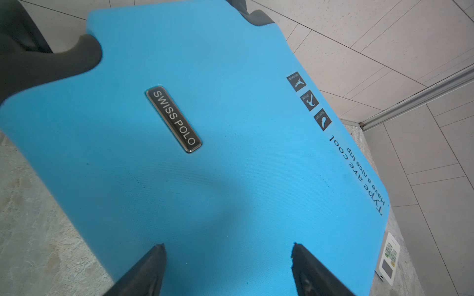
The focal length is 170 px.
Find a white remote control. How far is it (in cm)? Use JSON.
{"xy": [389, 259], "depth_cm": 47.0}
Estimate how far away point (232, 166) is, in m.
0.139
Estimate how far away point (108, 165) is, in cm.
10.7
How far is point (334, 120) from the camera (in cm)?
21.4
